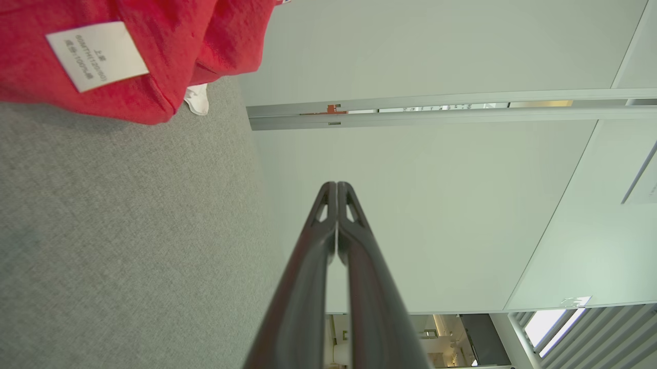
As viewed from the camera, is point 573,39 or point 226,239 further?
point 573,39

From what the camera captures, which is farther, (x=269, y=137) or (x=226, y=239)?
(x=269, y=137)

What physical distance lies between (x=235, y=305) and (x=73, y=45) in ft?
0.98

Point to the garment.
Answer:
(170, 52)

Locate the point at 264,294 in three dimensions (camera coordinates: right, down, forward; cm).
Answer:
(-10.6, 19.9, 40.6)

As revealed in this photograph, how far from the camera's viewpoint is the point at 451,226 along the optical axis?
0.89 m

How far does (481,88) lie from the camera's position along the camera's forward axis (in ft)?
2.08

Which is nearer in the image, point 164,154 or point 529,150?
point 164,154

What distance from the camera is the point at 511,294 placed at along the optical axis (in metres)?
1.10

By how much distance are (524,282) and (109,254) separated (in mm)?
1380

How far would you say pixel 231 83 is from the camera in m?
0.33

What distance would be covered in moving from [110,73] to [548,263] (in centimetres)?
137.0

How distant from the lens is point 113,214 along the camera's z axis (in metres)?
0.15

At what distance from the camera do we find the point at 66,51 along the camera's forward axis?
0.10m

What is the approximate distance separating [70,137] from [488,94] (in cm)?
77.9

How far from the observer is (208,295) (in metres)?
0.25

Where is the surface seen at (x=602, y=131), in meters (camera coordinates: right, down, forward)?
(0.776, -0.118, 0.671)

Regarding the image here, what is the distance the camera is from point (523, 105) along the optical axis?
0.65 metres
